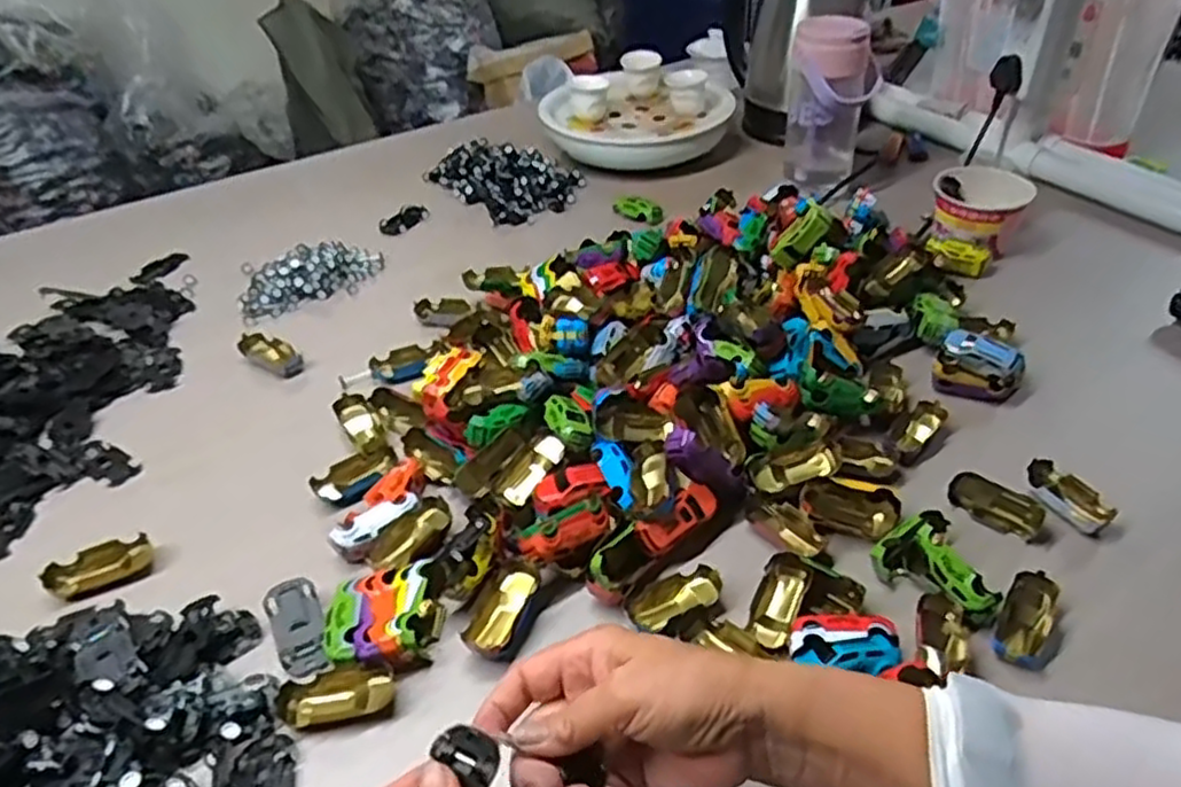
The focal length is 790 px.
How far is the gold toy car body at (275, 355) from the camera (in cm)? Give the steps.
Endpoints: (240, 338), (303, 370)
Actual size ≈ 6.5 cm
Apparent size = sqrt((303 - 240)^2 + (370 - 338)^2) = 71 px
Distance = focal length * actual size / apparent size = 790 * 6.5 / 71 = 72.3 cm
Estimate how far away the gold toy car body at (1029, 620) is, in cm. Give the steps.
Endpoints: (1025, 571), (1026, 669)
Actual size ≈ 6.1 cm
Apparent size = sqrt((1026 - 1025)^2 + (669 - 571)^2) = 98 px
Distance = focal length * actual size / apparent size = 790 * 6.1 / 98 = 49.2 cm
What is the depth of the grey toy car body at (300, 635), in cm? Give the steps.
Endpoints: (285, 581), (313, 676)
Actual size ≈ 6.2 cm
Apparent size = sqrt((313 - 285)^2 + (676 - 581)^2) = 99 px
Distance = focal length * actual size / apparent size = 790 * 6.2 / 99 = 49.5 cm
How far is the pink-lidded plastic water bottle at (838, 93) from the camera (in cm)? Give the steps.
Endpoints: (836, 15), (826, 190)
Actual size ≈ 19.8 cm
Apparent size = sqrt((836 - 826)^2 + (190 - 15)^2) = 175 px
Distance = focal length * actual size / apparent size = 790 * 19.8 / 175 = 89.4 cm
